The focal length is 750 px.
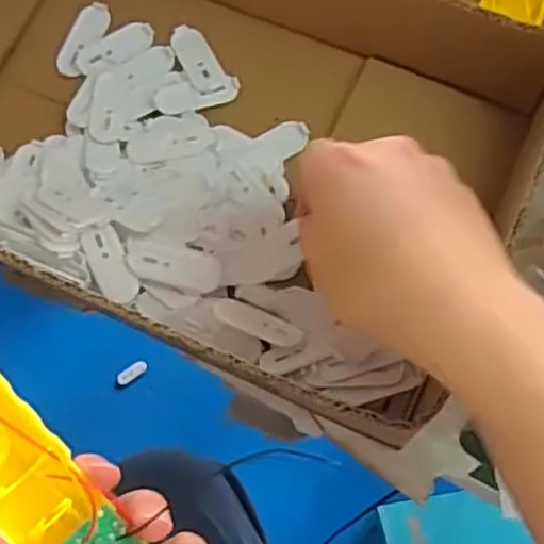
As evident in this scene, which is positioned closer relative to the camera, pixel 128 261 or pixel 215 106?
pixel 128 261

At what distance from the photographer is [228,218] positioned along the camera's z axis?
16.21 inches

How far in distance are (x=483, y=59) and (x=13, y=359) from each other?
96.5cm

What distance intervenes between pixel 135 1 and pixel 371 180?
0.836 feet

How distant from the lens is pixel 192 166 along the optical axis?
0.419 metres

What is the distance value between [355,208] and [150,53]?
8.95 inches

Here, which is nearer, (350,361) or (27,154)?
(350,361)

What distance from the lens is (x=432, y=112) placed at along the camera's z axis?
17.16 inches

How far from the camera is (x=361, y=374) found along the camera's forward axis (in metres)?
0.367

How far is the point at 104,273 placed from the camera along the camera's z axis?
0.389 m

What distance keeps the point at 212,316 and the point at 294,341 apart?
0.043 metres

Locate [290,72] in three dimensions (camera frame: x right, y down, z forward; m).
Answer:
(0.010, -0.118, 0.456)

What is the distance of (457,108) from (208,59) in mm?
148

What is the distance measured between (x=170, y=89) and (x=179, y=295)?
132 millimetres

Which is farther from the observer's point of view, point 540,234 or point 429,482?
point 540,234

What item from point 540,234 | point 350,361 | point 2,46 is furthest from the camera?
point 2,46

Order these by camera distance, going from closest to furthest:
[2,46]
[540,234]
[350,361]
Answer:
[350,361] → [540,234] → [2,46]

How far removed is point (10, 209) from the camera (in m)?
0.413

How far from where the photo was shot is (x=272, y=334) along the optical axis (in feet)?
1.247

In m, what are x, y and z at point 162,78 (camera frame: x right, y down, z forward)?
(-0.065, -0.114, 0.451)

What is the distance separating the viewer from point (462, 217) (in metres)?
0.294

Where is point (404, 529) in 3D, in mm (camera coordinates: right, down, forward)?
(144, 283, 819)

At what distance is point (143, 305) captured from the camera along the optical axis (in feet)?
1.285
